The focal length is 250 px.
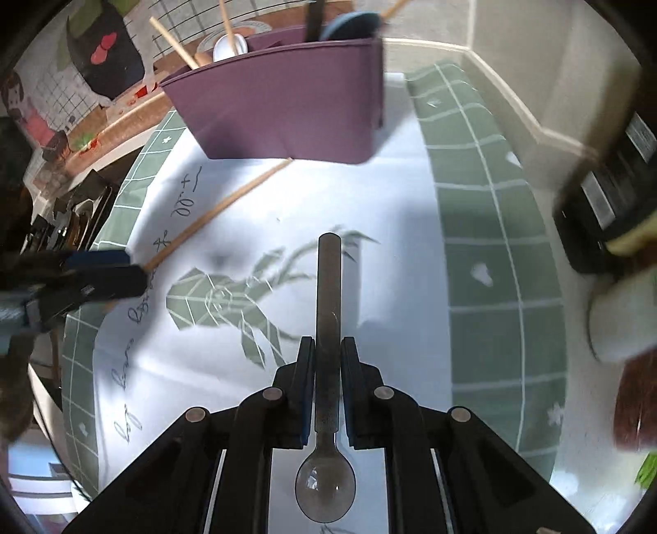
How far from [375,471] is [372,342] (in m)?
0.077

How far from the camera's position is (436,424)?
6.7cm

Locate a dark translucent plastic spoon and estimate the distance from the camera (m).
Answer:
(329, 296), 0.141 m

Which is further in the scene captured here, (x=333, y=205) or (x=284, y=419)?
(x=333, y=205)

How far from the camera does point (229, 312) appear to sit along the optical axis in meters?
0.161

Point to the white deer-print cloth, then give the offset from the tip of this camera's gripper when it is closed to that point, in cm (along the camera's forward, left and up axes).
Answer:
(370, 230), offset (3.8, -2.8, 6.9)

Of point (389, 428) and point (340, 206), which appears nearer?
point (389, 428)

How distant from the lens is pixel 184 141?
25.5 cm

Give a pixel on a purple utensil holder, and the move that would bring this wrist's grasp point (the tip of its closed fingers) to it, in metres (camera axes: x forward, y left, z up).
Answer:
[288, 99], offset (0.014, 0.029, 0.162)

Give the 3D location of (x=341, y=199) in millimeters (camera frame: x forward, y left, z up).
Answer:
(180, -10, 59)

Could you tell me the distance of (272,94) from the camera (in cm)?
14.0

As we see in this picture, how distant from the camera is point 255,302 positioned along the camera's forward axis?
6.35 inches

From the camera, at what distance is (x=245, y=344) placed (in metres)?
0.151

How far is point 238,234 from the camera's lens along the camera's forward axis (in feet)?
0.603

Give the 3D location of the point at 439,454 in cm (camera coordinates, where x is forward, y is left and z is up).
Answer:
(6.0, -3.5, -5.5)

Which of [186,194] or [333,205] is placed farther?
[186,194]

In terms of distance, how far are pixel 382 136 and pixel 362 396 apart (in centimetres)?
21.1

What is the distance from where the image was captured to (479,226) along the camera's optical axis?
152mm

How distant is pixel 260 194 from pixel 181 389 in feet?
0.531

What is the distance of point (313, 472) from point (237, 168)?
9.69 inches
